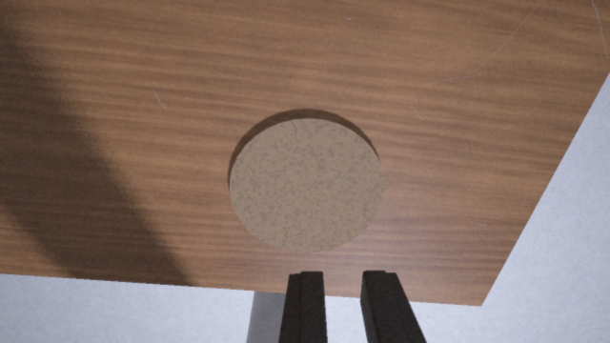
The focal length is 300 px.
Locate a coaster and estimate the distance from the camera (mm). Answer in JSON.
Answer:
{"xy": [306, 185], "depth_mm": 180}

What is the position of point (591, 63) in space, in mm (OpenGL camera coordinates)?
(149, 56, -156)

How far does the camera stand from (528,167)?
0.183m

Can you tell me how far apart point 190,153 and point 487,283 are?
23.1cm

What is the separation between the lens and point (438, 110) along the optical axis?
0.166m

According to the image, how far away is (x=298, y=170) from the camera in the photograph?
17.6cm

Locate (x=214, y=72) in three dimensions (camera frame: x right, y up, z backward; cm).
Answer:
(-4.6, 5.1, -15.4)

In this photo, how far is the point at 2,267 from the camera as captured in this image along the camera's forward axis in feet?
0.685

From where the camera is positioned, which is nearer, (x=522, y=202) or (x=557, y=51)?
(x=557, y=51)

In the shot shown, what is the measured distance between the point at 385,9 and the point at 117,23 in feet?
0.420

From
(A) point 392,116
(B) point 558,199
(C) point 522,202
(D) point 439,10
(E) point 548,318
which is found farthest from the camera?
(E) point 548,318

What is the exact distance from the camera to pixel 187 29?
0.145m

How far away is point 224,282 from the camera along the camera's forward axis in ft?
0.722

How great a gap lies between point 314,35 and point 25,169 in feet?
0.600

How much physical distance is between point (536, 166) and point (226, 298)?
4.310ft

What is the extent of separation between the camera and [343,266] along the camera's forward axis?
0.707ft

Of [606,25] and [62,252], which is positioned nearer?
[606,25]

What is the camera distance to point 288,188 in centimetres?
18.1
